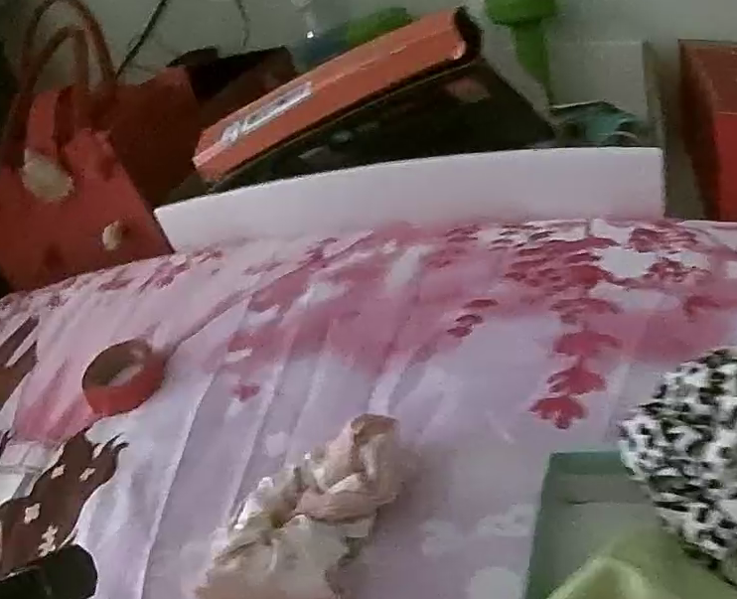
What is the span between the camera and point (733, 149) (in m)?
0.363

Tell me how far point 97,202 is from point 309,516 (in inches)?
17.79

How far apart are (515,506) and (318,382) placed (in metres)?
0.128

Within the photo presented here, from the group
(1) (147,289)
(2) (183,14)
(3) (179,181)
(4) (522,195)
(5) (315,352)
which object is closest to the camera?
(5) (315,352)

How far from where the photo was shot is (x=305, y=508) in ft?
0.718

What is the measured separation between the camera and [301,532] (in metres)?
0.206

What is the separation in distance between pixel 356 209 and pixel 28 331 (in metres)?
0.310

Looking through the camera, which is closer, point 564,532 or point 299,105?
point 564,532

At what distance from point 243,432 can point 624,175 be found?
10.78 inches

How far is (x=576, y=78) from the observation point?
0.603m

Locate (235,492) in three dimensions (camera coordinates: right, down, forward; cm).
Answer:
(-6.3, 8.6, 26.7)

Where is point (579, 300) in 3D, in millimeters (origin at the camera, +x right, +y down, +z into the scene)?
(107, -2, 303)

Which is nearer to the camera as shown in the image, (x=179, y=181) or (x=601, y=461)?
(x=601, y=461)

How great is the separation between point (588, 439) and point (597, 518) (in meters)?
0.041

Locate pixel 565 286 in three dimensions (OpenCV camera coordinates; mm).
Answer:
(103, -9, 314)

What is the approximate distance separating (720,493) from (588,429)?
0.296 ft

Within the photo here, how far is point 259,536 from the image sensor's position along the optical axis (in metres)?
0.202

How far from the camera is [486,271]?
1.134 ft

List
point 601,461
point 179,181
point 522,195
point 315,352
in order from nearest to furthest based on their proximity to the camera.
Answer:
point 601,461 → point 315,352 → point 522,195 → point 179,181

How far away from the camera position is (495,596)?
0.190 metres

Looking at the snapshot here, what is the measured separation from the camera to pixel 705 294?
28.1cm

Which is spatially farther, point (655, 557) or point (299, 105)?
point (299, 105)

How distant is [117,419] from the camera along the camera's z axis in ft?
1.138
